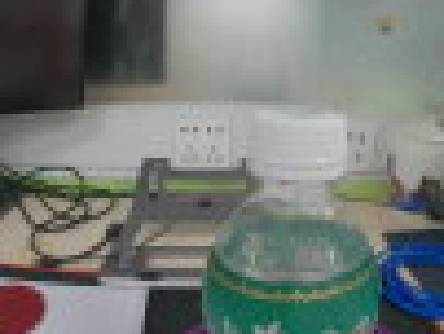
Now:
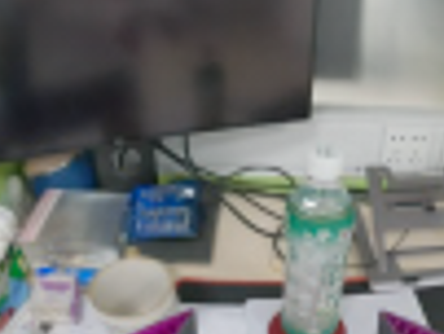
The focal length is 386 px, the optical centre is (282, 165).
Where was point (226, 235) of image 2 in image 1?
[3, 226]
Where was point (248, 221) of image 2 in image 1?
[28, 216]
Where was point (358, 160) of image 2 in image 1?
[151, 159]
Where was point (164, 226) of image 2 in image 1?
out of view
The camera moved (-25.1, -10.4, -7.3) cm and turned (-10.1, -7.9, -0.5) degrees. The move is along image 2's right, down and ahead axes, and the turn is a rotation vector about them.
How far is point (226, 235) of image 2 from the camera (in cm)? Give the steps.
Same point in image 1: (3, 226)
Lens distortion: too large to triangulate
Estimated depth ~ 57.3 cm
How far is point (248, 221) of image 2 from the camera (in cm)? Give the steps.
Same point in image 1: (28, 216)
Lens distortion: too large to triangulate
Estimated depth ~ 59.3 cm
